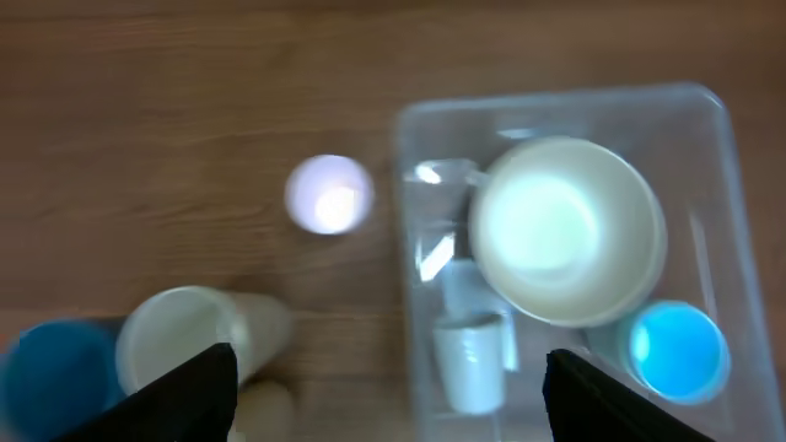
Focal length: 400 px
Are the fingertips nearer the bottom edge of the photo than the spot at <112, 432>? No.
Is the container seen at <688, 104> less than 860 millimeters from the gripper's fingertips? Yes.
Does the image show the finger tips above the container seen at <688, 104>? No.
